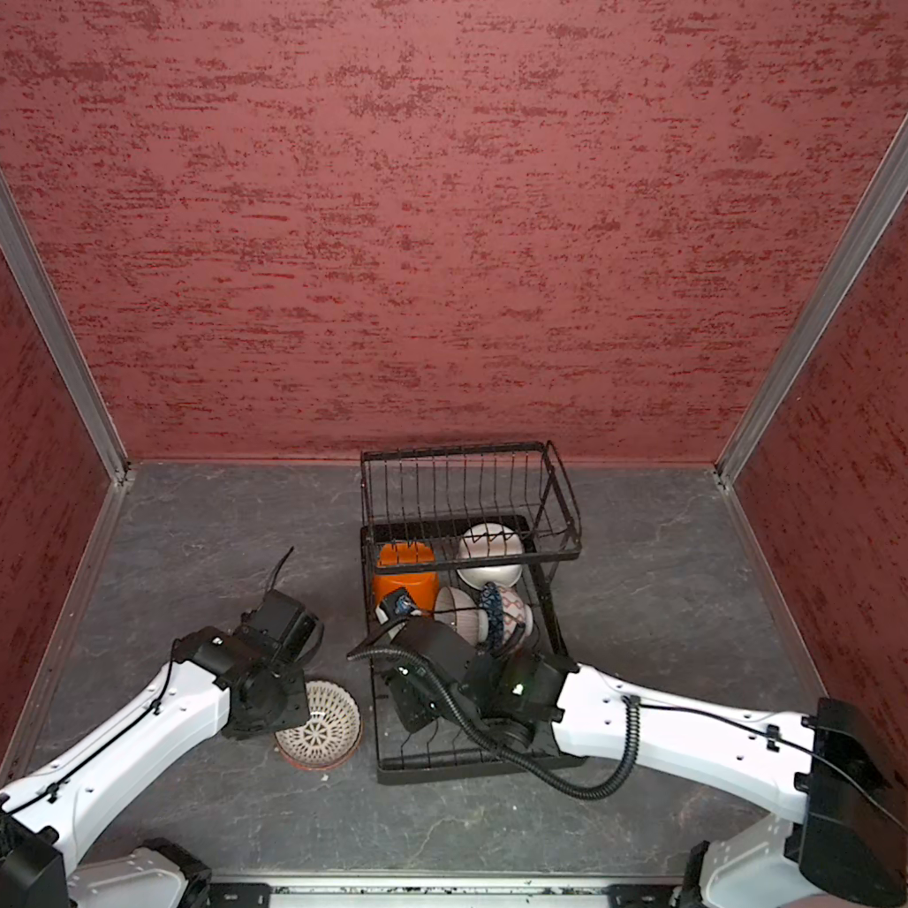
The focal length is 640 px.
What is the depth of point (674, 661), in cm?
98.0
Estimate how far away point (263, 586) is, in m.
1.063
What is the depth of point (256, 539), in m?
1.127
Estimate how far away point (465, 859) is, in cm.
79.9
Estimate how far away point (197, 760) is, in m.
0.870
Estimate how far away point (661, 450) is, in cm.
124.9
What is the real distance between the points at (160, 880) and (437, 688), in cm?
32.7
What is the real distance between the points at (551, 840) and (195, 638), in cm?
53.1
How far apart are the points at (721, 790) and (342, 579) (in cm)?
68.6
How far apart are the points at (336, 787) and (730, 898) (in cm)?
46.8
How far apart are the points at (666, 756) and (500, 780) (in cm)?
40.3
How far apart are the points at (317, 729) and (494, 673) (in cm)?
36.9
